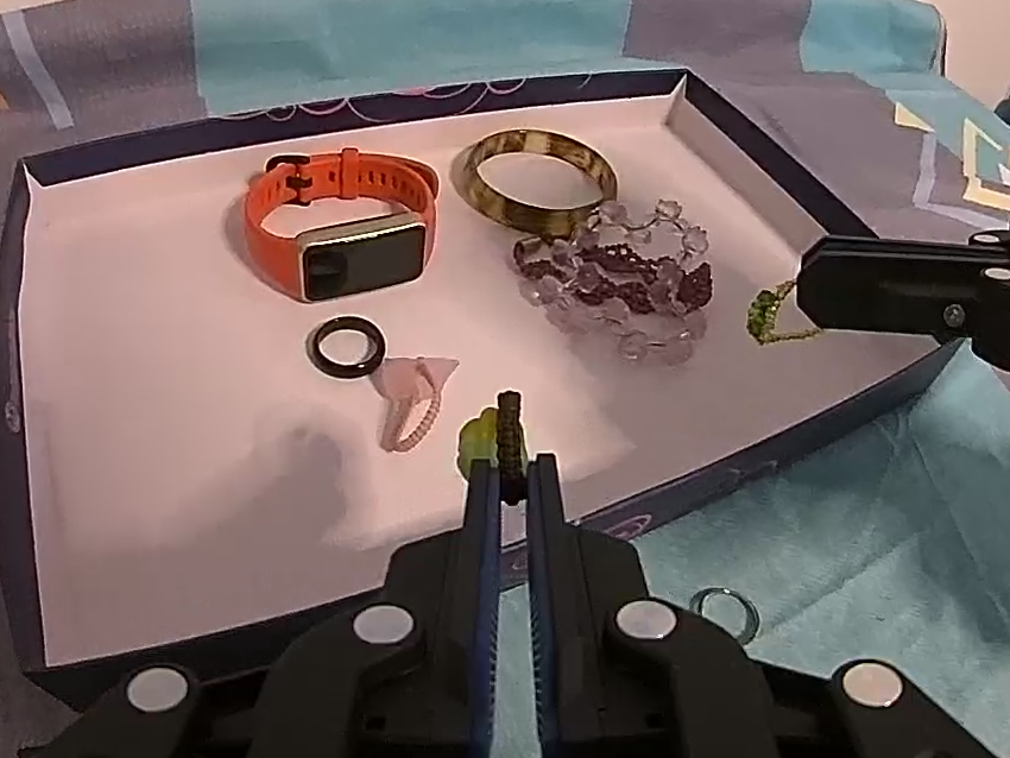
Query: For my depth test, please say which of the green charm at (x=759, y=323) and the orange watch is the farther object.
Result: orange watch
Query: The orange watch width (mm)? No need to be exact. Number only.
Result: 62
